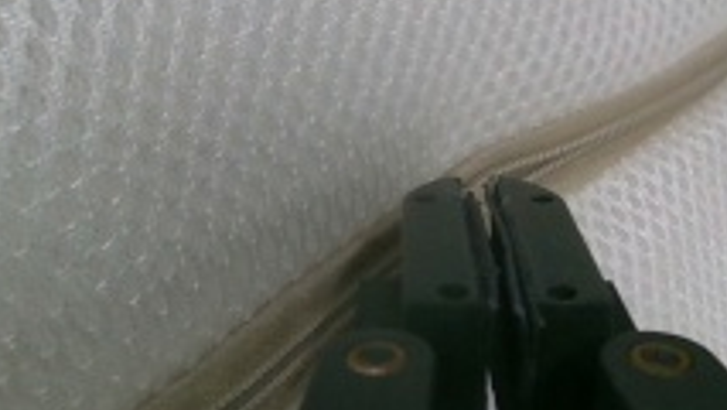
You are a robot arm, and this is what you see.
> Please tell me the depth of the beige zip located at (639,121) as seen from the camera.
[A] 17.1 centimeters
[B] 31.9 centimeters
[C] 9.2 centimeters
A
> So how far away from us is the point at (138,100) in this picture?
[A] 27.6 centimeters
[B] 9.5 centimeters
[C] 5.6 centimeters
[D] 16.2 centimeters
B
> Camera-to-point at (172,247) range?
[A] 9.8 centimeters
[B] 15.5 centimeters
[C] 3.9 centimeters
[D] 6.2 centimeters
A
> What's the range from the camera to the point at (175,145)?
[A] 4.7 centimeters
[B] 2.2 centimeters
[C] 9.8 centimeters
C
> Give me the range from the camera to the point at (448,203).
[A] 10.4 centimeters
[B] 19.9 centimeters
A
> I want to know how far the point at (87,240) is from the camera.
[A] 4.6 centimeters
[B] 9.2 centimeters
B
